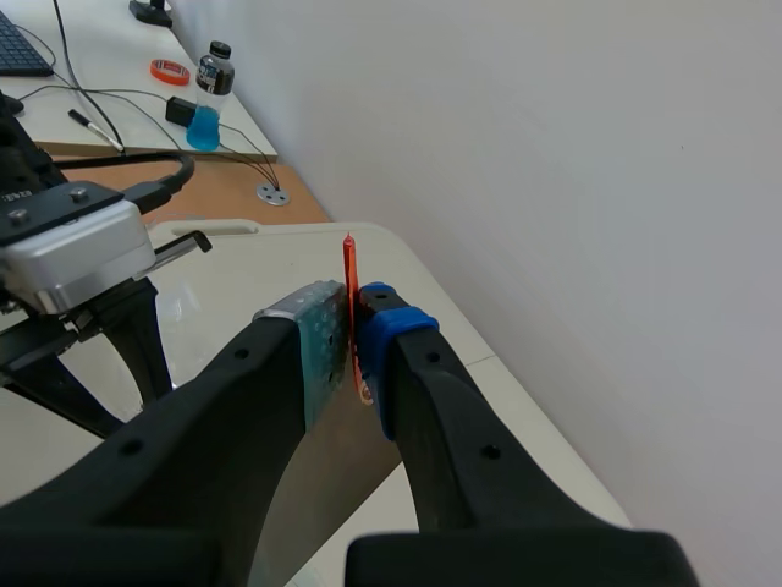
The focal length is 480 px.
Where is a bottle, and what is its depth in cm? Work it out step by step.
Position in the image: (215, 76)
Edge pixels: (200, 150), (222, 43)
Size in the image = sqrt((222 - 200)^2 + (150 - 43)^2) = 109 px
Real size: about 22.7 cm
Depth = focal length * real size / size in the image = 480 * 22.7 / 109 = 100.0 cm
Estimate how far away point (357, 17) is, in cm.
92.5
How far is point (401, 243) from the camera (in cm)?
72.2
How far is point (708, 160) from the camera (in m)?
0.545
